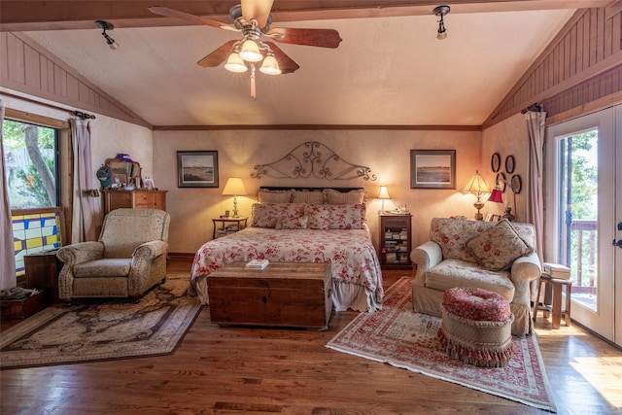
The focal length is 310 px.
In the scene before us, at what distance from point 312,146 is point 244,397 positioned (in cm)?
424

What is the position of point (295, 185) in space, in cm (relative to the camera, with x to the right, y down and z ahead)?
(-27, -40, 559)

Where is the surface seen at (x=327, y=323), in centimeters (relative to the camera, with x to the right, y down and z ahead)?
(15, 107, 289)

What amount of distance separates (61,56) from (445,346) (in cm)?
522

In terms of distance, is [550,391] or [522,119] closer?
[550,391]

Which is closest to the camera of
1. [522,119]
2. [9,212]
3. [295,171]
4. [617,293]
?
[617,293]

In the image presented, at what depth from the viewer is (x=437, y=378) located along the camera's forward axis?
7.04ft

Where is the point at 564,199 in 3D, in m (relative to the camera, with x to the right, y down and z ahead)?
(2.64, -0.08, 3.25)

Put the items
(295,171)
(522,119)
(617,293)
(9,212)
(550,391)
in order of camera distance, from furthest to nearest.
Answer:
(295,171) → (522,119) → (9,212) → (617,293) → (550,391)

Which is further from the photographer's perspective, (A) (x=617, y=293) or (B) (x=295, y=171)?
(B) (x=295, y=171)

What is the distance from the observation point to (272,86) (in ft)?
14.5

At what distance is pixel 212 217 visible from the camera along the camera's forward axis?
18.8 ft

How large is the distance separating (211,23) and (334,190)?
3.66 m

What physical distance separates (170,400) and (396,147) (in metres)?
4.75

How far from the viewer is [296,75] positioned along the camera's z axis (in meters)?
4.13

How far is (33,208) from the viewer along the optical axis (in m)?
3.77

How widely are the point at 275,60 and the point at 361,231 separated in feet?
9.05

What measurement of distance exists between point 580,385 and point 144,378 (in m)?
2.95

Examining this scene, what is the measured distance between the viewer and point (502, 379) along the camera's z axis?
2.13 m

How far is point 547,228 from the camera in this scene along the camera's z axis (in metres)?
3.44

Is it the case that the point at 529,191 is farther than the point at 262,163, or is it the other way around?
the point at 262,163

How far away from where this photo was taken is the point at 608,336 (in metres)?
2.64

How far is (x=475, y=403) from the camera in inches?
74.8
